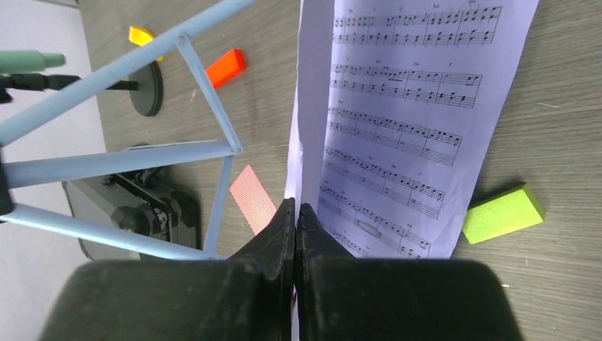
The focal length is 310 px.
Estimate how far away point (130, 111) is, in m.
0.628
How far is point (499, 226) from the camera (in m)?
0.216
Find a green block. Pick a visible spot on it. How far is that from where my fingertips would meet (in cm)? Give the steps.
Where the fingertips would meet: pixel (296, 206), depth ≈ 14.9 cm
Green block: pixel (502, 214), depth ≈ 21.3 cm
Forward = object depth - fingertip depth = 21.3 - 14.9 = 6.4 cm
Right of the fingertips ≈ 14.3 cm
Down from the fingertips ≈ 1.3 cm
Total distance = sqrt(forward^2 + right^2 + down^2) = sqrt(6.4^2 + 14.3^2 + 1.3^2) = 15.7 cm
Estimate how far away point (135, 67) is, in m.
0.232
